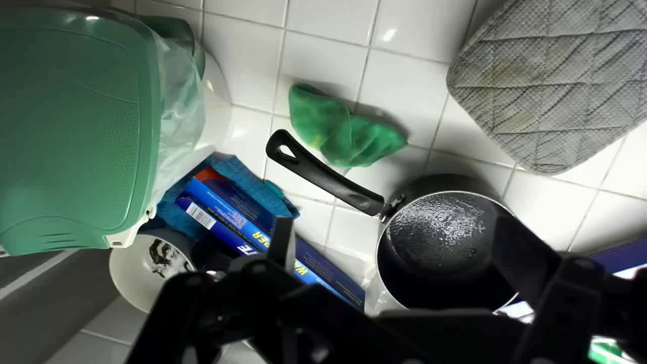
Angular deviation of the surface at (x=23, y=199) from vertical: 86 deg
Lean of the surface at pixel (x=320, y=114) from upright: 82 deg
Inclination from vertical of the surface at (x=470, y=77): 62 deg
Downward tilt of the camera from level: 69 deg
